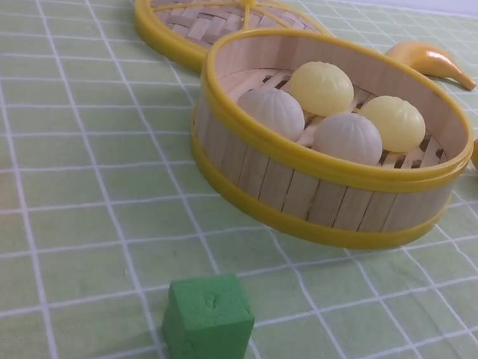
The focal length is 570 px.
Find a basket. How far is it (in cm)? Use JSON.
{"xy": [341, 203], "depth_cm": 37.8}
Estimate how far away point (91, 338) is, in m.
0.288
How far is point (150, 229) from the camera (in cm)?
36.0
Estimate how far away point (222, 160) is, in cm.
40.0
